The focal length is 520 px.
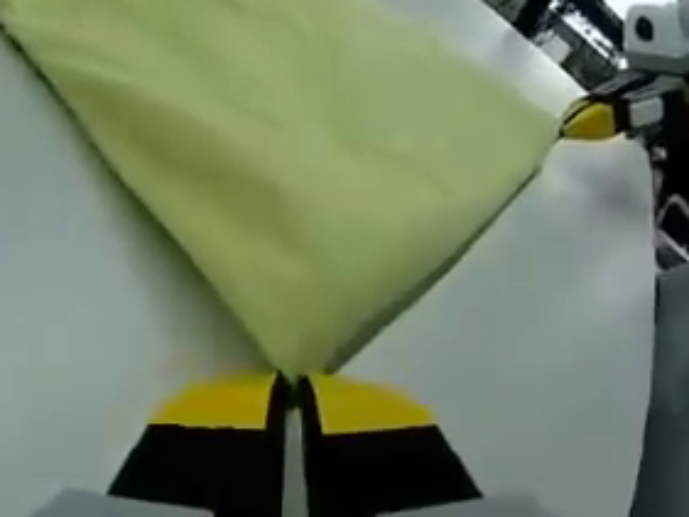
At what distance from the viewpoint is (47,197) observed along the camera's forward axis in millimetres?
131

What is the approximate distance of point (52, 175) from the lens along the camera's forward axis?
13.5cm

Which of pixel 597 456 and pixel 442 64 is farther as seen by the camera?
pixel 442 64

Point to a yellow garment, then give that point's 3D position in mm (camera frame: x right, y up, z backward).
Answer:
(275, 133), at (-26, 47, -191)

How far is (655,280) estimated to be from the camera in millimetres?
374

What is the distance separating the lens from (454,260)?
22.2 centimetres

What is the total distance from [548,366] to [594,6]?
0.910 m

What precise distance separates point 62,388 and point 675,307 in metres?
0.397

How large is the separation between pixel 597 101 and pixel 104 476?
0.445 metres

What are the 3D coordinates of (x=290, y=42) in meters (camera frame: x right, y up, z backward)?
(-0.027, 0.113, -0.255)

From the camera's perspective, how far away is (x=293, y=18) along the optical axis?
0.924ft

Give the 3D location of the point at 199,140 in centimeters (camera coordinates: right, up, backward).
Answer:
(-4.7, 3.8, -16.1)

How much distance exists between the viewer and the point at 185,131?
0.160m

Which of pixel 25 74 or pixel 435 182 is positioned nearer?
pixel 25 74

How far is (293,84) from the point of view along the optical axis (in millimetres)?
225

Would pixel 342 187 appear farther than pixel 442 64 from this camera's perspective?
No

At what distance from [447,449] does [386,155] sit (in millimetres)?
162

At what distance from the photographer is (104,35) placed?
0.175 metres
